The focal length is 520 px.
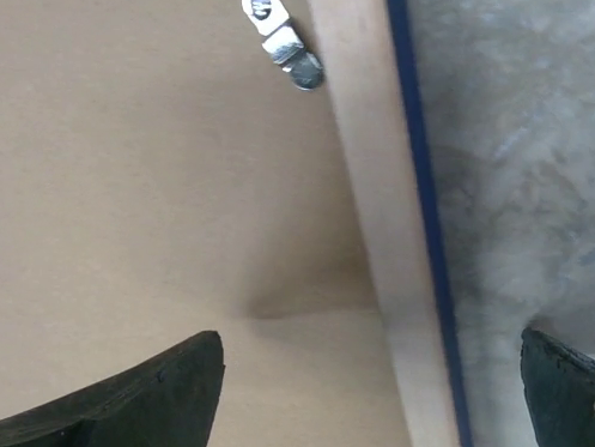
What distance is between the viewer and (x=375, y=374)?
0.168 meters

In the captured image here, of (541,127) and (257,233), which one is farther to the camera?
(257,233)

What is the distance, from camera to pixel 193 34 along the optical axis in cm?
13.5

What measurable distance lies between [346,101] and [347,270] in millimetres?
54

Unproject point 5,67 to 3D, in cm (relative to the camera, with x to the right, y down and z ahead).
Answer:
(-8.2, -4.4, 16.3)

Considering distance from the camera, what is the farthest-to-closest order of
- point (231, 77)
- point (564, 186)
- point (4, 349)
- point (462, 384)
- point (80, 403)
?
point (4, 349)
point (462, 384)
point (231, 77)
point (564, 186)
point (80, 403)

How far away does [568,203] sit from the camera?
0.118 metres

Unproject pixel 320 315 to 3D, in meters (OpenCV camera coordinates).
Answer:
(0.008, 0.029, 0.165)

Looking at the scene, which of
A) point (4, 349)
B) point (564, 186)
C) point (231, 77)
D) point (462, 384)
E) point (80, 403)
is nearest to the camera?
point (80, 403)

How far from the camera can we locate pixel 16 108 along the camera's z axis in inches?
6.67

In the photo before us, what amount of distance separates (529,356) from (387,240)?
1.98 inches

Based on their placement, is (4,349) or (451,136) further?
(4,349)

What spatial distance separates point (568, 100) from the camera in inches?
4.23

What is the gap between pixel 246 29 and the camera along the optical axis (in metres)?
0.129

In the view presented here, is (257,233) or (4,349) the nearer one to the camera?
(257,233)

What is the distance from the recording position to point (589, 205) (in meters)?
0.116

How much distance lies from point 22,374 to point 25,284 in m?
0.059

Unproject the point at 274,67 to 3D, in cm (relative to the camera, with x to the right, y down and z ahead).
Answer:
(-0.5, -3.8, 13.1)

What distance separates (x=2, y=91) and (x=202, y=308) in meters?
0.087

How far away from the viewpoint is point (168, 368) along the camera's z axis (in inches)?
4.42

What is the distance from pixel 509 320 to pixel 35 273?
0.556ft

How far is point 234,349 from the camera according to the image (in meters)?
0.187
